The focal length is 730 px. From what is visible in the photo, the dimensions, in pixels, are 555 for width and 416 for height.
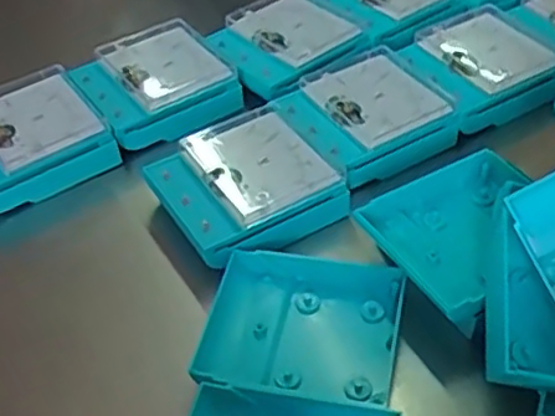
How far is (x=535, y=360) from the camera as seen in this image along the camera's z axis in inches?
15.55

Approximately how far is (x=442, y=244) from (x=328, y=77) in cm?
19.0

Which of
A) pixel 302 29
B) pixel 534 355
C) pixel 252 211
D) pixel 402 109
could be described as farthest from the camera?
pixel 302 29

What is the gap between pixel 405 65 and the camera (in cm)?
60.4

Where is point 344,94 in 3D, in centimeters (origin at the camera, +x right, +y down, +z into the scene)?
(5.3, -8.7, 57.4)

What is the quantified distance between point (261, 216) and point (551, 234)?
185mm

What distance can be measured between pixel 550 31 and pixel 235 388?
41.7cm

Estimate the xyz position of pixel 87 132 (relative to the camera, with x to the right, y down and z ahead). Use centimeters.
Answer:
(-14.2, -5.6, 55.7)

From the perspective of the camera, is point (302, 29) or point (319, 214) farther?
point (302, 29)

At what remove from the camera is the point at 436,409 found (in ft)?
1.393

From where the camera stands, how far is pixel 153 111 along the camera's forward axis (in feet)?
1.890

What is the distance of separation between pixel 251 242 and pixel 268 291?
0.036m

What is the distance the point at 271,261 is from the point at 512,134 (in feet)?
0.830

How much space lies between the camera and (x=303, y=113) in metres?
0.561

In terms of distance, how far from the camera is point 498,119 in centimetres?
58.8

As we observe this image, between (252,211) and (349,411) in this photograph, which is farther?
(252,211)

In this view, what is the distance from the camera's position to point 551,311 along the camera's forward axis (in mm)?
408

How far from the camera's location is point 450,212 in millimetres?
491

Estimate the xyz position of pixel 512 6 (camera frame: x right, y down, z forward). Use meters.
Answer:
(0.209, -0.178, 0.656)

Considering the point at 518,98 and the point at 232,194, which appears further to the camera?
the point at 518,98

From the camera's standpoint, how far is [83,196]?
0.581 m

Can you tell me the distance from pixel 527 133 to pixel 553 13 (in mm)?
116

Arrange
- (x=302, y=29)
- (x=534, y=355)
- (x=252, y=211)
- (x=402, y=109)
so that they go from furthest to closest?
1. (x=302, y=29)
2. (x=402, y=109)
3. (x=252, y=211)
4. (x=534, y=355)
